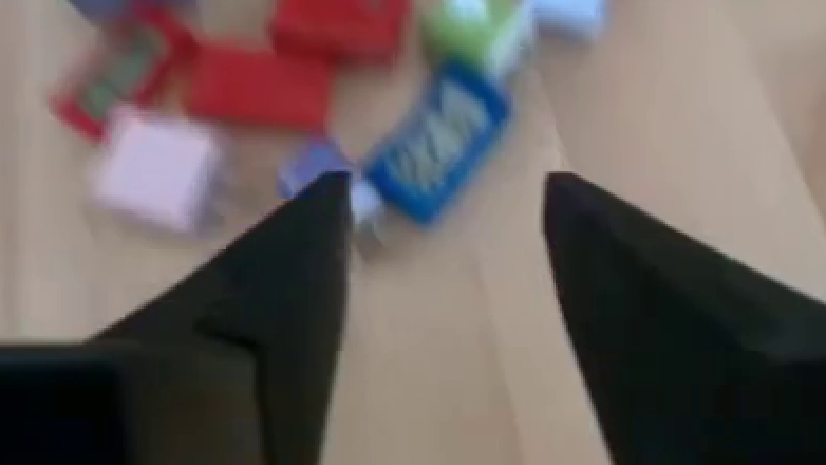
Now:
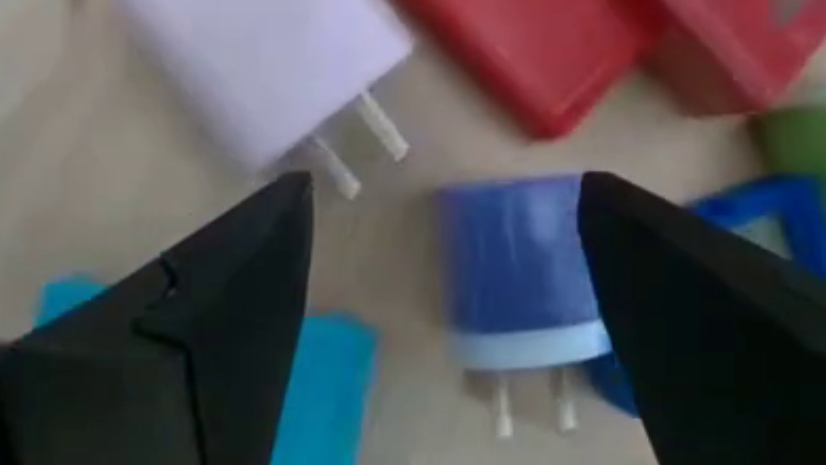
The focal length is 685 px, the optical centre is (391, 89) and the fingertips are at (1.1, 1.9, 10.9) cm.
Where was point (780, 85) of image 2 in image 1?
[398, 38]
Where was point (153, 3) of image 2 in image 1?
[116, 197]
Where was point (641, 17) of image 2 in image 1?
[323, 52]
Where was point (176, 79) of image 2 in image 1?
[139, 218]
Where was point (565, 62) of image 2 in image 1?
[302, 93]
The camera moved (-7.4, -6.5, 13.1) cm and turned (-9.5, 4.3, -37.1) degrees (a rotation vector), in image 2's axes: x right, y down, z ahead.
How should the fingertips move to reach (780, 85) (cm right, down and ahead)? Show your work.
Same point in image 1: (398, 38)
Lens distortion: small
With the camera's turn undone = (398, 38) rotated by (9.5, -4.3, 37.1) degrees = (416, -72)
Parallax in x = 416 - 780 = -364 px
Pixels from centre = 416 - 391 = 25 px
Depth = (focal length * move right - pixels from centre * move ahead) / parallax = (685 * (-7.4) - 25 * 13.1) / (-364) = (-5069 - 327.5) / (-364) = -5396.5 / (-364) = 14.8 cm
Right of the camera = (x - centre x) * depth / focal length = (780 - 391) * 14.8 / 685 = 8.4 cm
Down from the camera = (y - centre y) * depth / focal length = (85 - 89) * 14.8 / 685 = -0.1 cm
From the fingertips = (right, down, depth) - fingertips = (8.4, -0.1, 14.8) - (1.1, 1.9, 10.9) = (7.3, -2.0, 3.9) cm
If I closed now, would that point be between the fingertips? no
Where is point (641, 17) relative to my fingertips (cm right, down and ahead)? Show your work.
Same point in image 1: (323, 52)
Lens distortion: small
With the camera's turn undone = (323, 52) rotated by (9.5, -4.3, 37.1) degrees = (346, -109)
Parallax in x = 346 - 641 = -295 px
Pixels from centre = 346 - 391 = -45 px
Depth = (focal length * move right - pixels from centre * move ahead) / parallax = (685 * (-7.4) - (-45) * 13.1) / (-295) = (-5069 - (-589.5)) / (-295) = -4479.5 / (-295) = 15.2 cm
Right of the camera = (x - centre x) * depth / focal length = (641 - 391) * 15.2 / 685 = 5.5 cm
Down from the camera = (y - centre y) * depth / focal length = (17 - 89) * 15.2 / 685 = -1.6 cm
From the fingertips = (right, down, depth) - fingertips = (5.5, -1.6, 15.2) - (1.1, 1.9, 10.9) = (4.4, -3.5, 4.3) cm
If I closed now, would that point be between the fingertips? no
